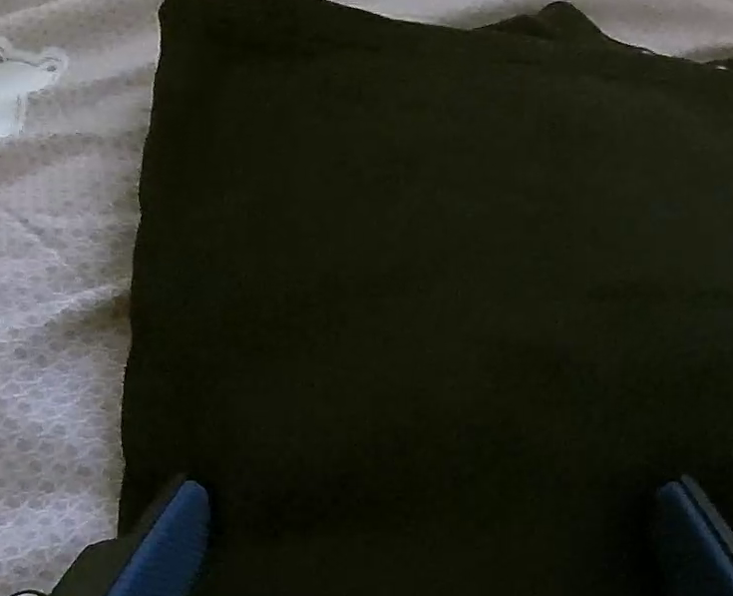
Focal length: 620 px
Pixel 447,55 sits 194 mm from the camera.
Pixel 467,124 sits 169 mm from the camera.
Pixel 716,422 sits 110 mm from the camera.
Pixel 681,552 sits 88 mm from the camera.
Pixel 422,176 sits 154 mm from the camera.
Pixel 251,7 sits 185 mm from the camera.
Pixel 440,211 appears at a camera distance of 147 mm.
